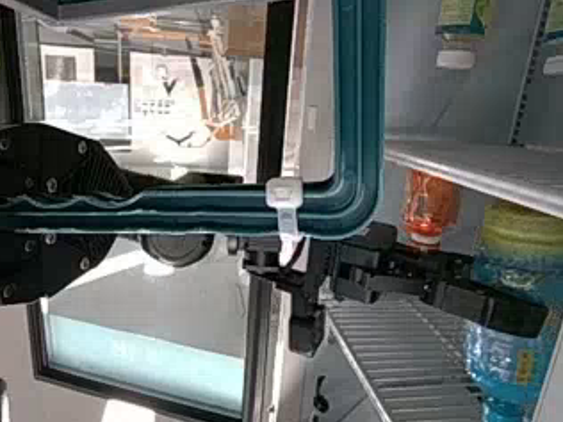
The camera is separated from the point at (535,187) by 21.6 cm.
The camera is separated from the point at (228,342) by 72.0 cm.
The camera is separated from the point at (179,125) by 66.8 cm.
The camera is separated from the point at (168,381) by 75.8 cm.
The camera is separated from the point at (277,137) by 59.3 cm.
The camera is separated from the point at (54,89) by 68.1 cm.
